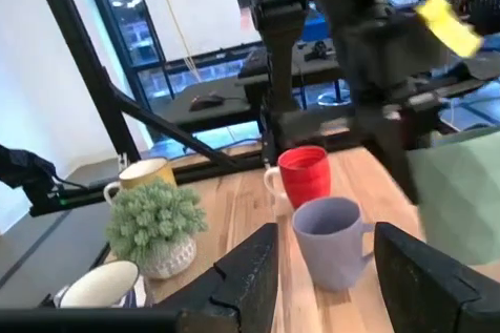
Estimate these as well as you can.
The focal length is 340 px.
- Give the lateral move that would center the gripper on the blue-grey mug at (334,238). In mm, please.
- From here, 32 millimeters to the right.
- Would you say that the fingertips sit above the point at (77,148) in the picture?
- No.
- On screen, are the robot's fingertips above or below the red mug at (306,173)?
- The robot's fingertips appear below the red mug at (306,173) in the picture.
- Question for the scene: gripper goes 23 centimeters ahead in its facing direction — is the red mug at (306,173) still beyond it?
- Yes.
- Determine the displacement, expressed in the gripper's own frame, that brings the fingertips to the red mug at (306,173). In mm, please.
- Move the gripper 3 millimeters to the right, 131 millimeters down and 422 millimeters forward.
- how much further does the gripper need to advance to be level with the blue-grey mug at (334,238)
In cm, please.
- Something like 24.9 centimeters.
